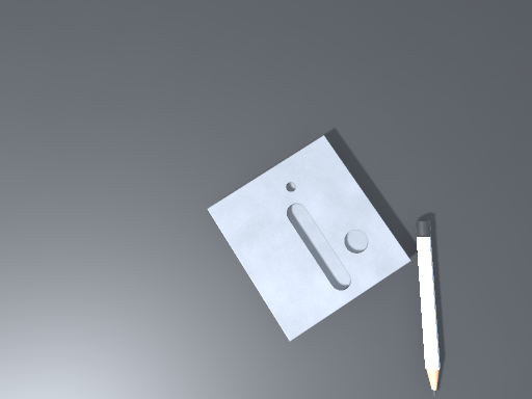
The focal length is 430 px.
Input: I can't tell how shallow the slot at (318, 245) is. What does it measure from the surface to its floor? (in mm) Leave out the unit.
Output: 6
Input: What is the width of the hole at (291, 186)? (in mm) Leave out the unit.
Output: 8
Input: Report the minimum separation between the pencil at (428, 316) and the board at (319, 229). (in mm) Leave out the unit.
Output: 7
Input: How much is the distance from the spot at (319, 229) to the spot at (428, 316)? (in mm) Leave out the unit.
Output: 102
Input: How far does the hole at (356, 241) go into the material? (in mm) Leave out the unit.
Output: 4
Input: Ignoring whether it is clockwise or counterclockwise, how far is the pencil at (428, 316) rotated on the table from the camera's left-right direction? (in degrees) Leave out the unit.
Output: 90
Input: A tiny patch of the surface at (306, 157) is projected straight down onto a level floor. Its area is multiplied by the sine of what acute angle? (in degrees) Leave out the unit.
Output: 90
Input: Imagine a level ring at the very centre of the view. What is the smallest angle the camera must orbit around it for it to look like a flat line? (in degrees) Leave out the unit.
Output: 80
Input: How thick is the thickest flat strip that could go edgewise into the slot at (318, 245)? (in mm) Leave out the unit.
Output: 16
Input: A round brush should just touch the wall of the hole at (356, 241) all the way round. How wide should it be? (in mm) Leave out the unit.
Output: 18
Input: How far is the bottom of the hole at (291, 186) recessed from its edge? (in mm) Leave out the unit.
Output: 5
